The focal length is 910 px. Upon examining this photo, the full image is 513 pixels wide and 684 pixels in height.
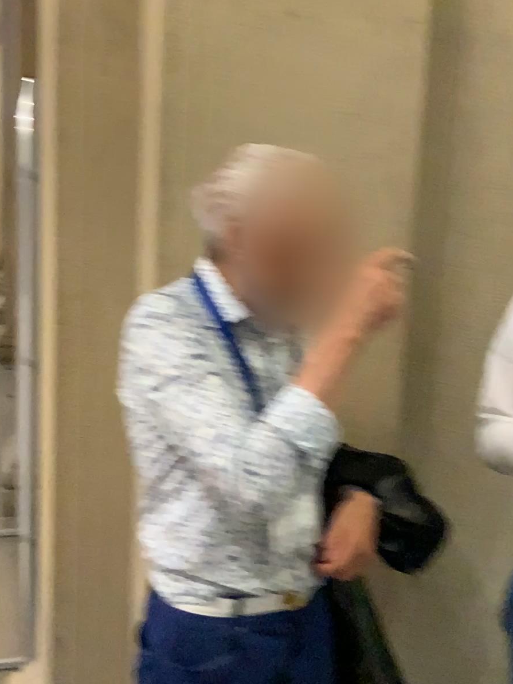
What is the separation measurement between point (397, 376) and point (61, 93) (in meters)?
0.94

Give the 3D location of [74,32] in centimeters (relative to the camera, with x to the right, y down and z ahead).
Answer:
(-37, -62, 183)

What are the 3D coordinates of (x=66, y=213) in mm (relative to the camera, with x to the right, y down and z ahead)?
(-403, -273, 1918)

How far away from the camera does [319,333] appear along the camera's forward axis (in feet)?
4.17

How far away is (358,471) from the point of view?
163 centimetres

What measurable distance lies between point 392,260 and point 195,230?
1.62ft

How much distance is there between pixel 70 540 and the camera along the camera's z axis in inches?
79.3

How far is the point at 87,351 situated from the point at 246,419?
2.26 ft

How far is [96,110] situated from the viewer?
6.04ft

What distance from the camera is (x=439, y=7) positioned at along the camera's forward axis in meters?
1.94

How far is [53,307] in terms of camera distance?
200 cm

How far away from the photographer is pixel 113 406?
6.27 ft

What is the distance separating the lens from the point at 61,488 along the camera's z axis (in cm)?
202

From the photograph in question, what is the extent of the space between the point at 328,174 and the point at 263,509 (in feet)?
2.53

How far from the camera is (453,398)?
6.86ft

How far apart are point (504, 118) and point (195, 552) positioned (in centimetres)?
122

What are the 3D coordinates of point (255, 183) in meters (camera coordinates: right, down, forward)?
(0.00, -0.23, 1.34)
